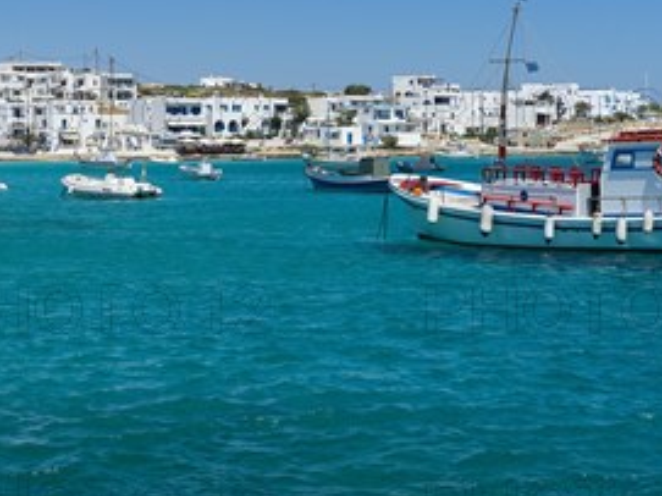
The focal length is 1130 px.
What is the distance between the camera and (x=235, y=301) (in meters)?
33.1

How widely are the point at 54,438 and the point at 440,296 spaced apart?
60.6ft

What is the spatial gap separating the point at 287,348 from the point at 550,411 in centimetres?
715

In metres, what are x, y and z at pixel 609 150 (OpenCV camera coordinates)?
(10.60, -3.80, 45.29)

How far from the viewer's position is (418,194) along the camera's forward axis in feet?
164

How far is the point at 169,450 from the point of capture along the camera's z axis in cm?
1672

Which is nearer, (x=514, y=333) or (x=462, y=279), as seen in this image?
(x=514, y=333)

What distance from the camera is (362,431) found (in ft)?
59.9

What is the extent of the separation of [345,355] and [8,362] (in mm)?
7185

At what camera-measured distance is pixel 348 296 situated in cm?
3422

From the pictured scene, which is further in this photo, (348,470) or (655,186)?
(655,186)

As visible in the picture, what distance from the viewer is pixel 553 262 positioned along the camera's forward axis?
4304cm

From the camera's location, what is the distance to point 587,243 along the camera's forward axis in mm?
45122

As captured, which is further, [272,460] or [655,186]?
[655,186]

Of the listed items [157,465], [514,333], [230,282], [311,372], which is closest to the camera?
[157,465]

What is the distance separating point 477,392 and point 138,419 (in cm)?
650

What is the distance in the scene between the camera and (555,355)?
25410 mm

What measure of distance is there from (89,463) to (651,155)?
108 feet

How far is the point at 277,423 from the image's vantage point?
60.9 feet

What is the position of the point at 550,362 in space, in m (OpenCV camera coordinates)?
(4.50, 2.36, 24.57)

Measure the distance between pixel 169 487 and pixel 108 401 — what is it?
16.9 feet

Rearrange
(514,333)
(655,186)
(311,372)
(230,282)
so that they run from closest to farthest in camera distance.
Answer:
(311,372), (514,333), (230,282), (655,186)

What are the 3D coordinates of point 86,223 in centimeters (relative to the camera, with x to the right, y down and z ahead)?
(-1403, -136, 6409)
